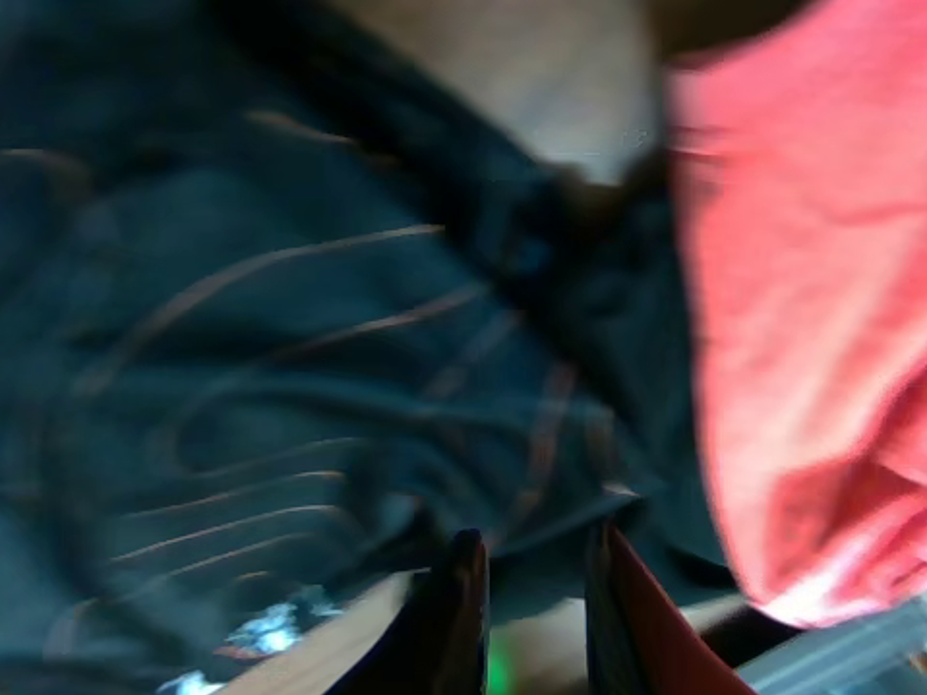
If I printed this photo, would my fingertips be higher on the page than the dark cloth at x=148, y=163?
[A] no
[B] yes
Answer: [A]
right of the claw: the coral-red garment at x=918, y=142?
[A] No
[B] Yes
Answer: [B]
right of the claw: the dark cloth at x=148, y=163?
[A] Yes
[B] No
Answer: [B]
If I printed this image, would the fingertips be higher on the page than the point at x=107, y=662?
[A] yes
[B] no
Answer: [A]
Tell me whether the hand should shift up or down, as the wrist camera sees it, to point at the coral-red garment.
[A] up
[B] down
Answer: [A]
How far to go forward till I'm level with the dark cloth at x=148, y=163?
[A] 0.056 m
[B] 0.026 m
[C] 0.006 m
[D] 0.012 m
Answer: [A]
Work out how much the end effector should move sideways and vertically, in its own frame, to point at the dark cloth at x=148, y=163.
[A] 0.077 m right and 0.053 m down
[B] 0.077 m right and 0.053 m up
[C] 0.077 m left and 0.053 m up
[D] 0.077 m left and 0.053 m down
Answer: [C]
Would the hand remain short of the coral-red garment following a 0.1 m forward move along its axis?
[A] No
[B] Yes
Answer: [A]
